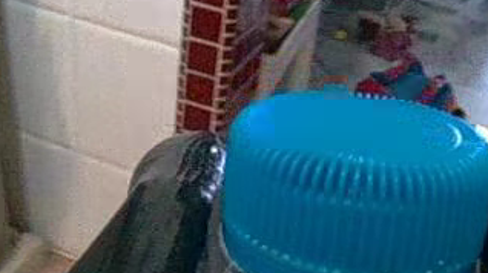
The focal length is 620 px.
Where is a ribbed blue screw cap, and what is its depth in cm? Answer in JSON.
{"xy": [358, 200], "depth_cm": 6.0}
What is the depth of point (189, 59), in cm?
80.6
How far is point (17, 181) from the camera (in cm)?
103.9
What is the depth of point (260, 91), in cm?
99.6
